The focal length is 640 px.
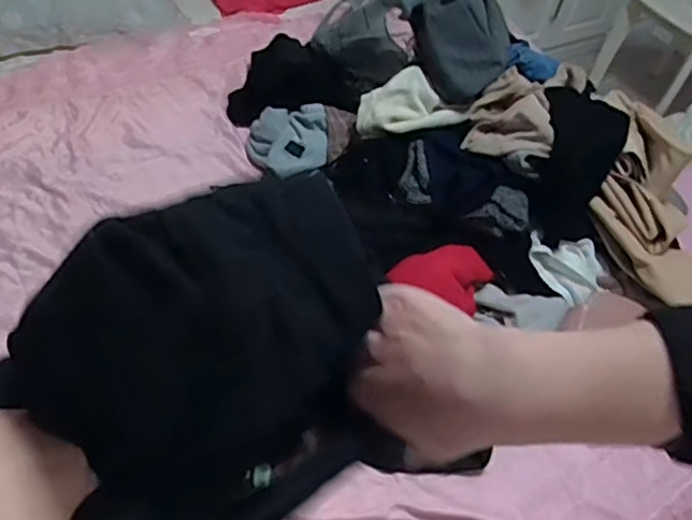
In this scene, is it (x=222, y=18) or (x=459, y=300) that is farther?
(x=222, y=18)

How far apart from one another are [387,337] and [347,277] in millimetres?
40

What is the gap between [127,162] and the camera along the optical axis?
4.642 feet

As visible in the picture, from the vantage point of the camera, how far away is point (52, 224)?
1284 mm

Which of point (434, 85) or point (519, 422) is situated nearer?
point (519, 422)

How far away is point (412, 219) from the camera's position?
1.211 meters

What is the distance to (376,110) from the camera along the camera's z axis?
1.353 metres

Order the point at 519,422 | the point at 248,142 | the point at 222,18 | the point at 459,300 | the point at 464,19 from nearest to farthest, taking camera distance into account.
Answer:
the point at 519,422 < the point at 459,300 < the point at 464,19 < the point at 248,142 < the point at 222,18

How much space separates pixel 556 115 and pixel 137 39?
3.740 feet

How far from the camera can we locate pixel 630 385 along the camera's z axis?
26.8 cm

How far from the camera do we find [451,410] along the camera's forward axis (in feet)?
0.964

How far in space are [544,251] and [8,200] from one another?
108.6 cm

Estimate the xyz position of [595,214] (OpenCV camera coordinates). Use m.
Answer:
(0.501, -0.092, 1.284)

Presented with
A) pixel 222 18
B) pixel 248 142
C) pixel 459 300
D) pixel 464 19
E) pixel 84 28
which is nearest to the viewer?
pixel 459 300

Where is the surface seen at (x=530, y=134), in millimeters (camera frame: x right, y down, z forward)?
(351, -238, 1220)

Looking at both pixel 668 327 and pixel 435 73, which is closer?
pixel 668 327

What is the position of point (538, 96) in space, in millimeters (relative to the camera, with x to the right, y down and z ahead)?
(373, -317, 1240)

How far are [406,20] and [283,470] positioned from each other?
4.189 ft

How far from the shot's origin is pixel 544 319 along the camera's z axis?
118.3 cm

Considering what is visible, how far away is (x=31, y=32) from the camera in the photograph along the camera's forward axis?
161.7cm

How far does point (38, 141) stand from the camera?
140.7 centimetres

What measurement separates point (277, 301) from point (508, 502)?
2.749 ft

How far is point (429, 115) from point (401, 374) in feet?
3.631
